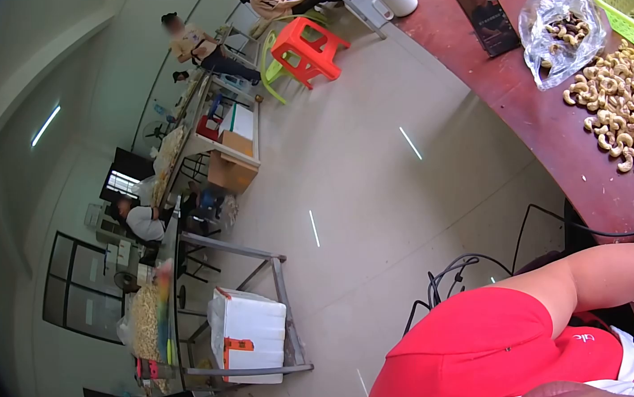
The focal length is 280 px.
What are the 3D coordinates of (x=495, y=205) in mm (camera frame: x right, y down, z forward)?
(605, 29, 798)

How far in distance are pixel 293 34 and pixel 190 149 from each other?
1.247 meters

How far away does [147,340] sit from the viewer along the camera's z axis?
0.951 m

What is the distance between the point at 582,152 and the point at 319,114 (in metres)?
1.808

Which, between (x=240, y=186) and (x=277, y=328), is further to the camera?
(x=240, y=186)

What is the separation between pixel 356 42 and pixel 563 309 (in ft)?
6.974

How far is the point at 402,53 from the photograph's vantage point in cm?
145.0

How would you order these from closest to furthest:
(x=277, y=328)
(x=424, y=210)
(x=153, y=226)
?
1. (x=424, y=210)
2. (x=277, y=328)
3. (x=153, y=226)

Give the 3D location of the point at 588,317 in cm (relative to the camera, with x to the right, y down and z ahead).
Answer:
(37.1, 18.5, 21.8)

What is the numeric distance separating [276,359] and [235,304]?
35.5 cm

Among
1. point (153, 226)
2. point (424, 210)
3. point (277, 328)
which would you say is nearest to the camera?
point (424, 210)

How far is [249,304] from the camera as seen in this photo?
1294 mm

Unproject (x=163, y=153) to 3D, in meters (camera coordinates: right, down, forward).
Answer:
(-1.663, -0.437, 2.586)

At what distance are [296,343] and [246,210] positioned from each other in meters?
1.376

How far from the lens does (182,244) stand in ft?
7.651

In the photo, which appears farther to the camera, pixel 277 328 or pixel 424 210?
pixel 277 328

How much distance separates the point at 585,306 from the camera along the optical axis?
0.187 metres

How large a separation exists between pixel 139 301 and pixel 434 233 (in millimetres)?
1380

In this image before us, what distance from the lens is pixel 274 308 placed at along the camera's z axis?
1356 mm

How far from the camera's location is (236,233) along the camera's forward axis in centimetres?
251.2

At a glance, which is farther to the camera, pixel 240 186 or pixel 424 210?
pixel 240 186

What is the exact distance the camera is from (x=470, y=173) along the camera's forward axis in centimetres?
90.7

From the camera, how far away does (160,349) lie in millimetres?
963
